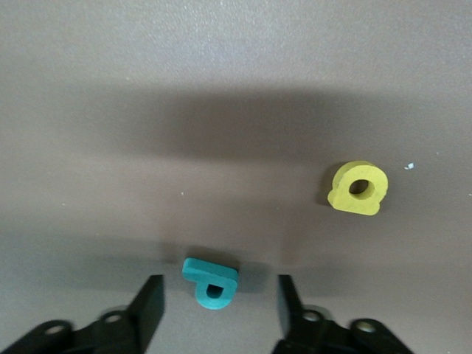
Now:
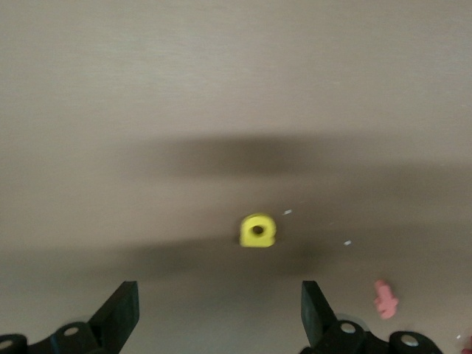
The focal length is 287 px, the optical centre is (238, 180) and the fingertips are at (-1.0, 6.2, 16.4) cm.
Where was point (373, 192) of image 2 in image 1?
out of view
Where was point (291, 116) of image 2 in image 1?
out of view
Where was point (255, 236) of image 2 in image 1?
[356, 196]
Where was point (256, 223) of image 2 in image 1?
[361, 175]
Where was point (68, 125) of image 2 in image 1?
out of view
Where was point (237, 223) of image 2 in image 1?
[328, 172]
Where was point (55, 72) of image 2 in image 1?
out of view
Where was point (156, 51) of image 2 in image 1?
out of view
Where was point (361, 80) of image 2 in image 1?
out of view
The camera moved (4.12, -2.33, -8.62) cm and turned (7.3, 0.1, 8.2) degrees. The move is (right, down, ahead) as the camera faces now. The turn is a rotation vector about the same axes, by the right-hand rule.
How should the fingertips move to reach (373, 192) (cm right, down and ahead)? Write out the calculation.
In image 1: out of view, so can't triangulate
Estimated depth ~ 22.2 cm
Right of the camera ~ 10.6 cm
Down from the camera ~ 0.9 cm
From the fingertips = (right, down, depth) - fingertips = (10.6, 0.9, 22.2) - (-1.0, 6.2, 16.4) = (11.6, -5.3, 5.8) cm
Between the fingers? no
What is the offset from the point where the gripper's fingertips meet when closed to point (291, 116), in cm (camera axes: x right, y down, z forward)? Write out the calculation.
In image 1: out of view, so can't triangulate
Estimated depth ~ 20.5 cm
Right of the camera = (x - centre x) * depth / focal length = (291 - 238) * 20.5 / 287 = 3.8 cm
Down from the camera = (y - centre y) * depth / focal length = (116 - 180) * 20.5 / 287 = -4.6 cm
From the fingertips = (right, down, depth) - fingertips = (3.8, -4.6, 20.5) - (-1.0, 6.2, 16.4) = (4.8, -10.8, 4.1) cm
Between the fingers? no
